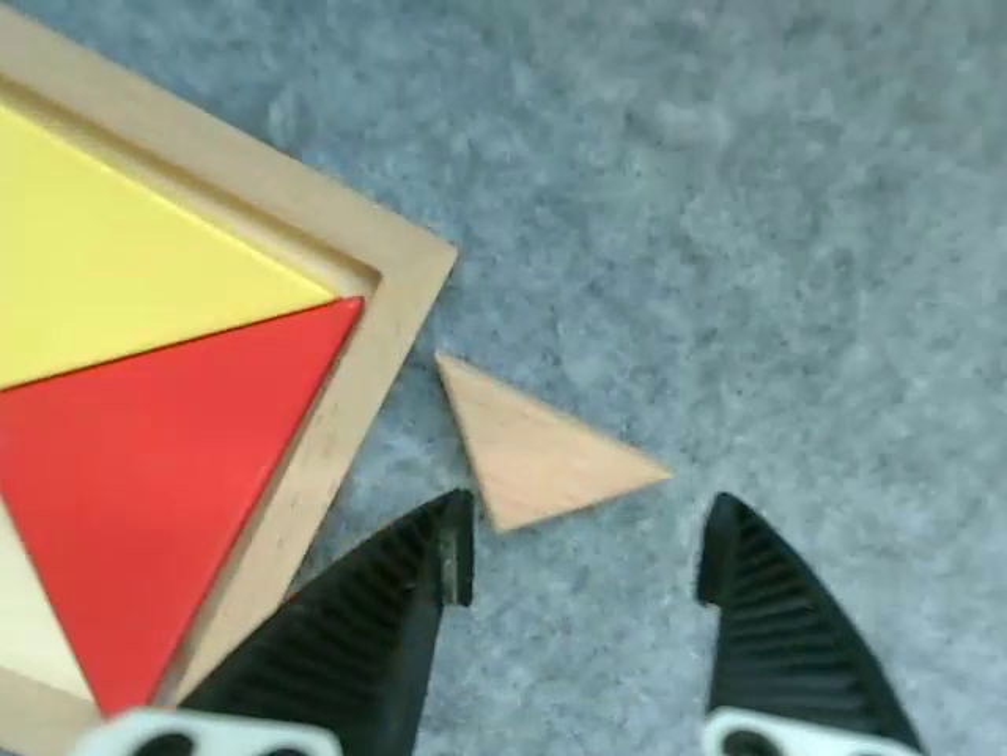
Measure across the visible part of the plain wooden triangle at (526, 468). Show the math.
Physical size ≈ 2.4 cm
Edges: (496, 529), (555, 410)
Size in pixels = √((555 - 496)² + (529 - 410)²) = 133 px
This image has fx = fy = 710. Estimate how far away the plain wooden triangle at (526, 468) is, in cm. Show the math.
Distance from the camera = focal length × physical size / size in pixels = 710 × 2.4 / 133 = 12.8 cm
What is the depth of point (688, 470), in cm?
13.5
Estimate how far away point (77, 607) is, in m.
0.129
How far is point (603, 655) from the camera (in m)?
0.143
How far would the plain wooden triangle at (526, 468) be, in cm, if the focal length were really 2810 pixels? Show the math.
Distance from the camera = focal length × physical size / size in pixels = 2810 × 2.4 / 133 = 50.7 cm
